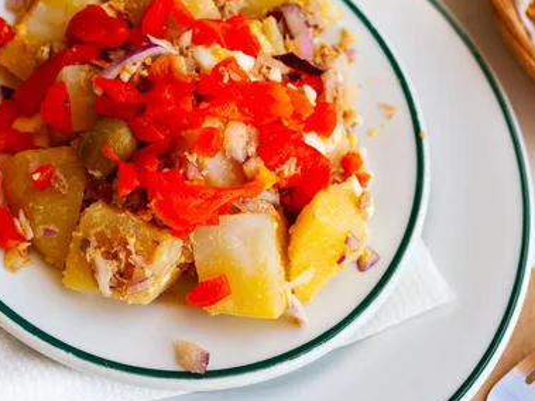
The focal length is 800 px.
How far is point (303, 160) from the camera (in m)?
0.295
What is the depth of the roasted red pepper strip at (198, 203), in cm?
27.2
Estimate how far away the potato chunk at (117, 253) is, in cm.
26.9
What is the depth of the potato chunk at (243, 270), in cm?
27.1
